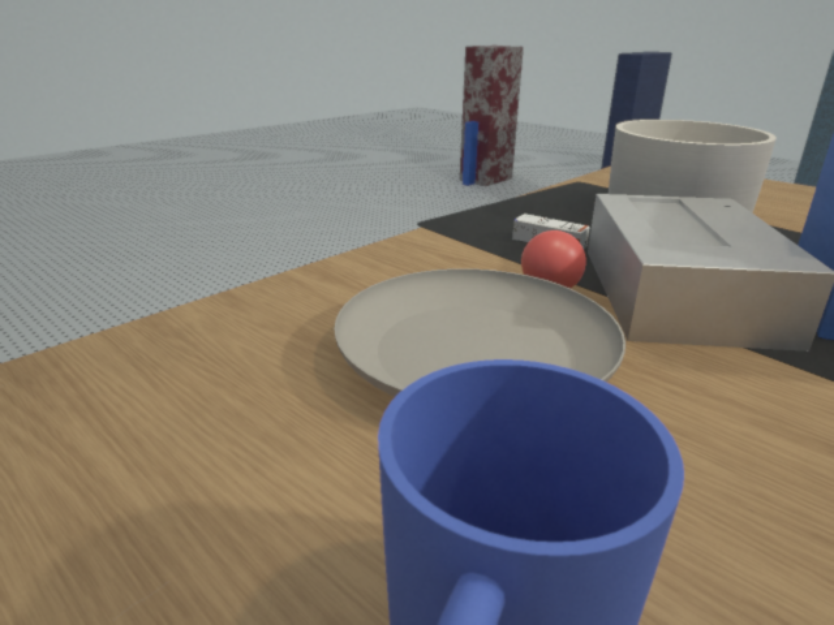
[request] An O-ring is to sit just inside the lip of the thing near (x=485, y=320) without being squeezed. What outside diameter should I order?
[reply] 0.142 m
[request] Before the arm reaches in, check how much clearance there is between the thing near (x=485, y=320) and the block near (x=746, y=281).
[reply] 0.014 m
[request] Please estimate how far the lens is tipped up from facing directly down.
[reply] 64 degrees
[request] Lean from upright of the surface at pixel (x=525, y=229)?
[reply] 1 degree
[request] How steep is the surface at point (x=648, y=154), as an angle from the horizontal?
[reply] 89 degrees
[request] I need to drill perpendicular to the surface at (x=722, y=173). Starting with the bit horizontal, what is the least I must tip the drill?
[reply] 2 degrees
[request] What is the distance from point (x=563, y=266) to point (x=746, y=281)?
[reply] 0.097 m
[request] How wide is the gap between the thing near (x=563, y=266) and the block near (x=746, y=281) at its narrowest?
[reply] 0.016 m
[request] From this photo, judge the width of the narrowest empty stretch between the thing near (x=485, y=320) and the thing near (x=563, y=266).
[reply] 0.007 m
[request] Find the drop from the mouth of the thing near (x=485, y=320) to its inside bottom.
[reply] 0.016 m
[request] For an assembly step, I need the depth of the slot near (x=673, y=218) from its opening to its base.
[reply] 0.003 m
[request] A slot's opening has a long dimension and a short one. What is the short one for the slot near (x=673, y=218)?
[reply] 0.036 m
